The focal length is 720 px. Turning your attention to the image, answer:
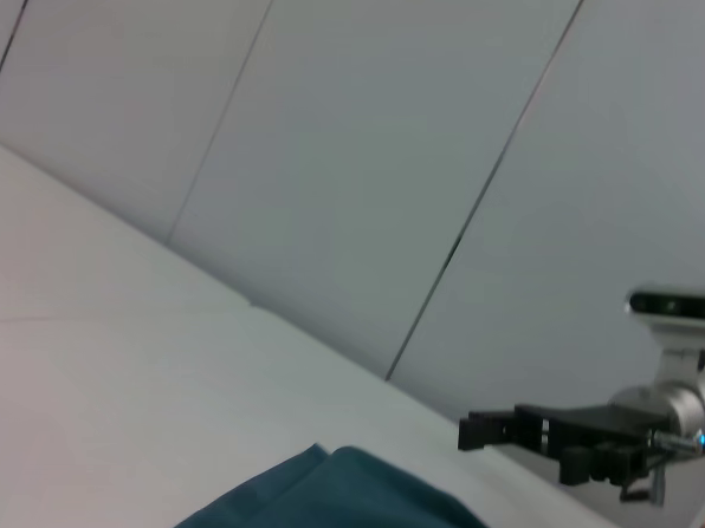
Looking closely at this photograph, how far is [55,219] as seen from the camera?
2.965ft

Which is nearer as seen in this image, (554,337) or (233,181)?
(554,337)

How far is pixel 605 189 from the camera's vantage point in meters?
0.841

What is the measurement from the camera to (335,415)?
71.1cm

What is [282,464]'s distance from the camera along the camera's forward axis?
21.45 inches

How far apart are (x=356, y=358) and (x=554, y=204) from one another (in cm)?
31.4

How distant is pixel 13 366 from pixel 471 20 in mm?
662

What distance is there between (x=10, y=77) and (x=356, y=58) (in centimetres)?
56.5

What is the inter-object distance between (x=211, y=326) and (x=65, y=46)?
0.574 metres

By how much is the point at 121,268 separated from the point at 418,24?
0.477 meters

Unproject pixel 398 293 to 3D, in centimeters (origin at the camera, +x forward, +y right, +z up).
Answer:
(92.6, 5.9, -3.8)

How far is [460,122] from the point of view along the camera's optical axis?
90.2 cm

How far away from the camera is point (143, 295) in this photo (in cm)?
78.7

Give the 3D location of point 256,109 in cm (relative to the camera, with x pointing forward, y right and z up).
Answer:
(100.3, -13.4, 21.6)

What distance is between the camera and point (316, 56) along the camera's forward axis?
97.4cm

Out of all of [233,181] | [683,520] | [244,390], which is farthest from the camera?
[233,181]

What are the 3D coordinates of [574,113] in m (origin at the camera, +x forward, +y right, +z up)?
(0.855, 0.259, 0.176)

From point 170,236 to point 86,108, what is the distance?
242 mm

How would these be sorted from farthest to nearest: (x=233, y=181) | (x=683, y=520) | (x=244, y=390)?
(x=233, y=181) → (x=683, y=520) → (x=244, y=390)

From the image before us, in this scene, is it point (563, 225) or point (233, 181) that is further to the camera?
point (233, 181)

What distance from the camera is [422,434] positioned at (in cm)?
78.2

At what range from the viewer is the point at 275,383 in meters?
0.720

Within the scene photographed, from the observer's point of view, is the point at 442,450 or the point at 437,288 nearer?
the point at 442,450
